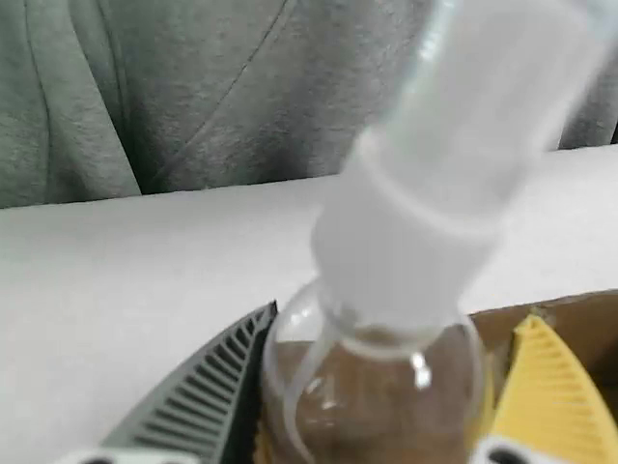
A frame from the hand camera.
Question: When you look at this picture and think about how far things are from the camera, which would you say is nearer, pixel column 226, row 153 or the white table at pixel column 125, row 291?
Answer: The white table at pixel column 125, row 291.

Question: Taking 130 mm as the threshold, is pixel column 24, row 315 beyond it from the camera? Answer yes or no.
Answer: Yes.

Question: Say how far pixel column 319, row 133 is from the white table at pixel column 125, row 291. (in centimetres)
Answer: 18.5 cm.

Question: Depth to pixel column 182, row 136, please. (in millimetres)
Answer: 337 mm.

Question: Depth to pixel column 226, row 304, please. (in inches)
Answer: 9.7 in.

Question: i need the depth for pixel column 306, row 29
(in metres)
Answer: 0.285 m.

